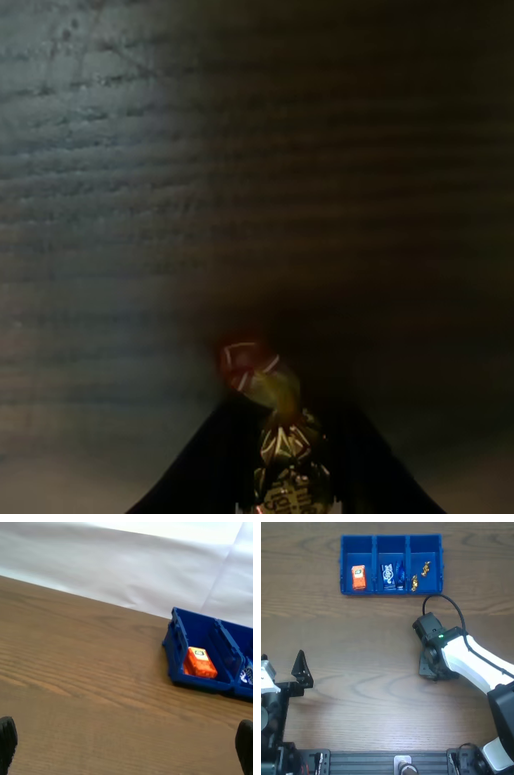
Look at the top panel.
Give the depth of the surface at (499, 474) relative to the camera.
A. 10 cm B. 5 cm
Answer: A
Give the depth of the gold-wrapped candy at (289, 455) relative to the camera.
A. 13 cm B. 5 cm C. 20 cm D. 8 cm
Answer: D
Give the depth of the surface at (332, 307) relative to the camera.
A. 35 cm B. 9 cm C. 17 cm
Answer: B
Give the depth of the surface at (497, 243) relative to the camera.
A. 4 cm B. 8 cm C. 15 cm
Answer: B
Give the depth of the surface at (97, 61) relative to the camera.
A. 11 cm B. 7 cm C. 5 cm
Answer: B
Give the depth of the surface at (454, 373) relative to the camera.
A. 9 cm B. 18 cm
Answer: A
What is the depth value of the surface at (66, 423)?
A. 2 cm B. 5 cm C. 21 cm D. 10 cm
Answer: D
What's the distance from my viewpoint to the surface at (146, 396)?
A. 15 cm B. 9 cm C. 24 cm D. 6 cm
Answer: B
